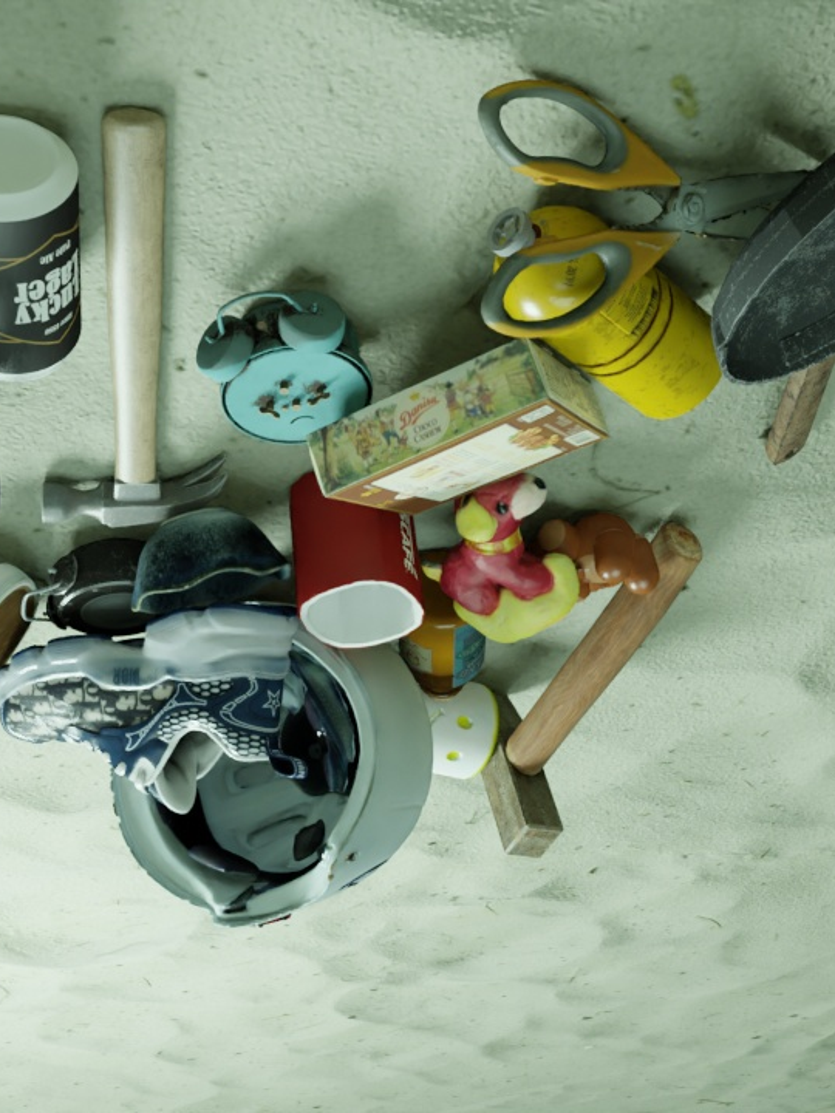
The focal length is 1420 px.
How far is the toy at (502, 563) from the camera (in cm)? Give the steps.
Endpoints: (473, 491), (529, 638)
True size ≈ 10.8 cm
Size in the image = √((529 − 473)² + (638 − 491)²) = 157 px
Distance = focal length × true size / size in the image = 1420 × 10.8 / 157 = 97.7 cm
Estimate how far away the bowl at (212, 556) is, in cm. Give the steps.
Endpoints: (134, 584), (290, 567)
True size ≈ 10.5 cm
Size in the image = √((290 − 134)² + (584 − 567)²) = 157 px
Distance = focal length × true size / size in the image = 1420 × 10.5 / 157 = 95.0 cm
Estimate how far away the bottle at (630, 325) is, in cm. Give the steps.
Endpoints: (528, 245), (721, 375)
True size ≈ 12.9 cm
Size in the image = √((721 − 528)² + (375 − 245)²) = 233 px
Distance = focal length × true size / size in the image = 1420 × 12.9 / 233 = 78.6 cm
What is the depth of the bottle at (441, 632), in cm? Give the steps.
Endpoints: (421, 556), (472, 680)
True size ≈ 10.4 cm
Size in the image = √((472 − 421)² + (680 − 556)²) = 134 px
Distance = focal length × true size / size in the image = 1420 × 10.4 / 134 = 110.2 cm
